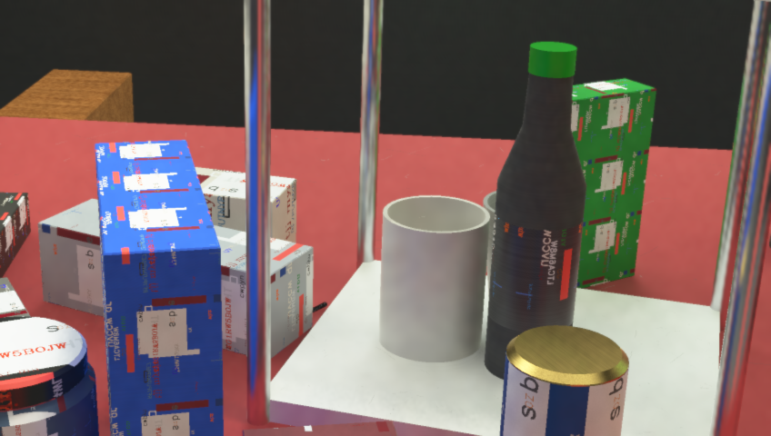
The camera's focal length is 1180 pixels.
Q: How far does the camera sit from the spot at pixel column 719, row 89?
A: Roughly 3.50 m.
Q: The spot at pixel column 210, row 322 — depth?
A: Roughly 0.57 m.
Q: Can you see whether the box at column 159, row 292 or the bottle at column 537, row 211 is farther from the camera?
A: The bottle.
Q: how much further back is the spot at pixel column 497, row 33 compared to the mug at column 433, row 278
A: Roughly 2.64 m.
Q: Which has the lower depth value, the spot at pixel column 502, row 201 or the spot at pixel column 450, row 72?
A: The spot at pixel column 502, row 201.
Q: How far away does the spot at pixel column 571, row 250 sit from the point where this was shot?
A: Roughly 0.79 m.
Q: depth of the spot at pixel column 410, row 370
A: Roughly 0.83 m.
